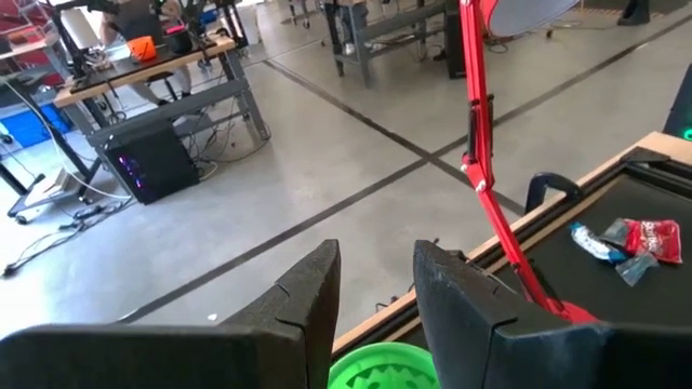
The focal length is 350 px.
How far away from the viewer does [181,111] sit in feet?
8.810

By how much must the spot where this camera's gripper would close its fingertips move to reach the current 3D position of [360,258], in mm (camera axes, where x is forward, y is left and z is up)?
(1732, -55, -304)

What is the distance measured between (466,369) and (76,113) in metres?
3.215

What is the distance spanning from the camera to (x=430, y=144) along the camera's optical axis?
256.4 centimetres

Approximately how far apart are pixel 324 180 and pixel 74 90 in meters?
1.873

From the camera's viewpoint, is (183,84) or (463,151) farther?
(183,84)

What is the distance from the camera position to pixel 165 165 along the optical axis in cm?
267.4

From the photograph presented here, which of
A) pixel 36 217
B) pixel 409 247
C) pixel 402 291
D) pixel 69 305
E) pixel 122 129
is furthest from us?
pixel 36 217

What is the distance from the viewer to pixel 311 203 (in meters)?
2.293

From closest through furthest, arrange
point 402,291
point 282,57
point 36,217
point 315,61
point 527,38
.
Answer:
point 402,291 < point 36,217 < point 527,38 < point 315,61 < point 282,57

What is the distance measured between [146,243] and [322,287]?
2641mm

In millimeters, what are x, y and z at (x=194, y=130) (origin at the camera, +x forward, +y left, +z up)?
(2913, 1288, 560)

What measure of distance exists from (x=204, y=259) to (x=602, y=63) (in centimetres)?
354.1

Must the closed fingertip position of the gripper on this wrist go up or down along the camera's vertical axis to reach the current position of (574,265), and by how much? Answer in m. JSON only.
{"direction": "down", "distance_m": 0.094}

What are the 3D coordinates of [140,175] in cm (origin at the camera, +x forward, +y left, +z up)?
(262.6, 157.3, 16.3)

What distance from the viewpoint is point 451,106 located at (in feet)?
9.668

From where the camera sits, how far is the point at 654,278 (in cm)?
52.7

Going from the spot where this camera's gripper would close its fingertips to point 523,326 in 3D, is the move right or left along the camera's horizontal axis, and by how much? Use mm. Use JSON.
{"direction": "right", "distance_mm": 19}

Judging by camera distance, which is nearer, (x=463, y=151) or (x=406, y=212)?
(x=406, y=212)

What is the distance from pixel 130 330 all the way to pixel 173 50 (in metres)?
3.256

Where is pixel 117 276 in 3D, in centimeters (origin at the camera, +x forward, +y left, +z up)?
(213.2, 142.0, -48.6)

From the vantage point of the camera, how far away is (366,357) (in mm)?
398

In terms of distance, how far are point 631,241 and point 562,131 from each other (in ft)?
6.843

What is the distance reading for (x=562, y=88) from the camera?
9.170ft

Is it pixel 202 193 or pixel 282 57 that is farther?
pixel 282 57

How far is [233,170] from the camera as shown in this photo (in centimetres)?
286.6

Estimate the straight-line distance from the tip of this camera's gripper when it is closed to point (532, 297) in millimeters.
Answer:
406
